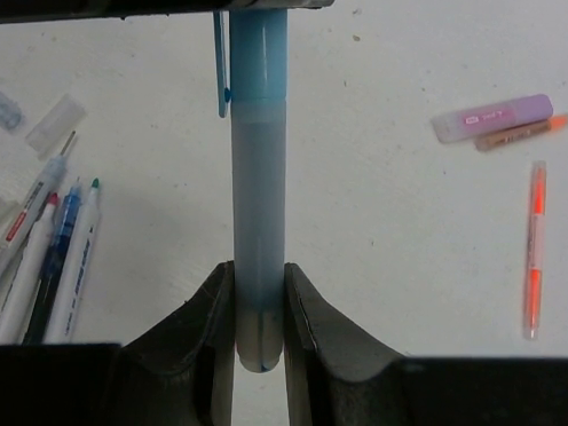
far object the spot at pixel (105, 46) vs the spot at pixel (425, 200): The spot at pixel (425, 200)
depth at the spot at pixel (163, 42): 12.6 inches
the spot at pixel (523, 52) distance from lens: 17.2 inches
